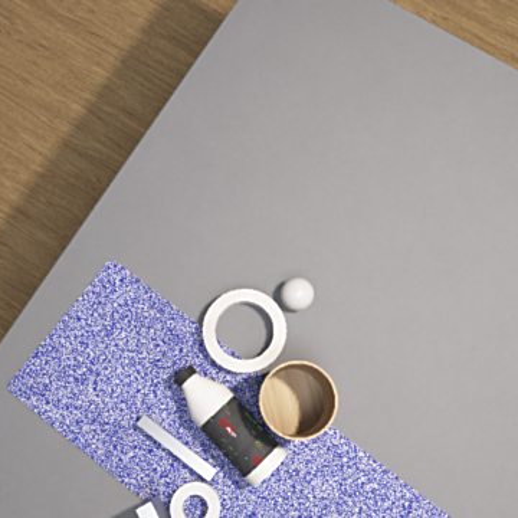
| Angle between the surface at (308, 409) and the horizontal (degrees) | 0 degrees |
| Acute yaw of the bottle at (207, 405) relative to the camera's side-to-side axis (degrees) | 47 degrees |
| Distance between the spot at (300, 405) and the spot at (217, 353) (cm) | 12.3 cm |
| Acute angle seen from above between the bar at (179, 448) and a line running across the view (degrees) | 36 degrees |
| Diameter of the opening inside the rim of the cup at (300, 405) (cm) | 8.3 cm |
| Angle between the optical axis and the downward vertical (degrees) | 13 degrees |
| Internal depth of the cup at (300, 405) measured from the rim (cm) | 9.8 cm |
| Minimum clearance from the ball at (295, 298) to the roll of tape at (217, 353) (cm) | 0.9 cm |
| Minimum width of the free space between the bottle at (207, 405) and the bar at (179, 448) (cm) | 2.1 cm |
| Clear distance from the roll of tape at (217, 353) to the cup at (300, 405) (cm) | 1.1 cm |
